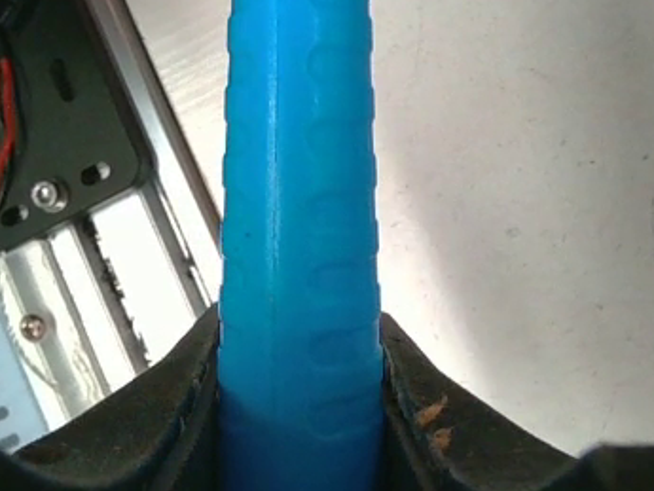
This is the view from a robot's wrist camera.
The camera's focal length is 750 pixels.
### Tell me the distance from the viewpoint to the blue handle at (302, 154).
I'd estimate 9.5 centimeters.

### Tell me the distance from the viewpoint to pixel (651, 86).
I'd estimate 23.1 centimeters.

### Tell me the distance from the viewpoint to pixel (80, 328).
I'd estimate 27.1 centimeters.

